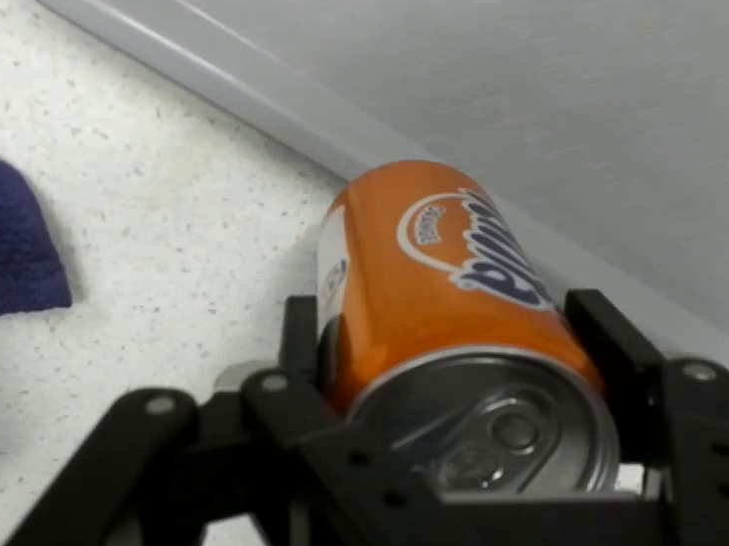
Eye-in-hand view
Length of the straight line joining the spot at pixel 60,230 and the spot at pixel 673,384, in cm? roughly 21.3 centimeters
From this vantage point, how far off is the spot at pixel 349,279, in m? roughly 0.164 meters
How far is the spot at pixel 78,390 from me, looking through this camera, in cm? roughly 28.4 centimeters
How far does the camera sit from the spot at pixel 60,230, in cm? roughly 25.6 centimeters
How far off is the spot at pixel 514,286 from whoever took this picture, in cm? roughly 15.1 centimeters
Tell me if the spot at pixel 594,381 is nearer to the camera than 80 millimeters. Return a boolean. false
